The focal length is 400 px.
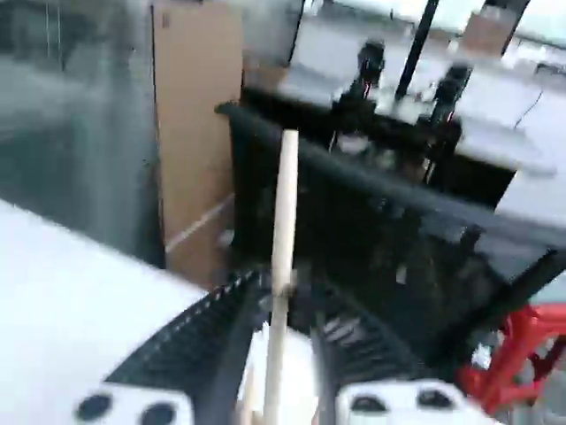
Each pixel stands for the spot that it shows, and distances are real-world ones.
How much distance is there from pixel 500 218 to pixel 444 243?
8.1 centimetres

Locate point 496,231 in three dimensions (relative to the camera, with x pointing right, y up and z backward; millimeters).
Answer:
(203, -19, -400)

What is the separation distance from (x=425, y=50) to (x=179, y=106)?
121.2 centimetres

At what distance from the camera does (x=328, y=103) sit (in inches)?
59.04

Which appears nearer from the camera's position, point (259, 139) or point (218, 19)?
point (259, 139)

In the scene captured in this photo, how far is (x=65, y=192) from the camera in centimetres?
96.7

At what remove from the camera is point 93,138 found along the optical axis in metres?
0.992

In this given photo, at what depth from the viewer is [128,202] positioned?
1.148 metres

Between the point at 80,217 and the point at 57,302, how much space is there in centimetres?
66.1

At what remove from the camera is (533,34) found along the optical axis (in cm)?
176.2

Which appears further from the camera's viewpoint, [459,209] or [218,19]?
[218,19]

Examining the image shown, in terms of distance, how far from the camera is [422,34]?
129.3 centimetres

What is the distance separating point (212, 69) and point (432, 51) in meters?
1.069

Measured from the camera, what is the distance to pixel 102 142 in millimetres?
1014

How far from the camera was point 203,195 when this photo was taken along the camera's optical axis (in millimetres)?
1335

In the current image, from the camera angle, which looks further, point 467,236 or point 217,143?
point 217,143

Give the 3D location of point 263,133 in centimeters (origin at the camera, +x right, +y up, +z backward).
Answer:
(-3.6, 9.7, -48.4)

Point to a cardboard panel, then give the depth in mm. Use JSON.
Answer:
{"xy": [195, 125], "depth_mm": 1207}
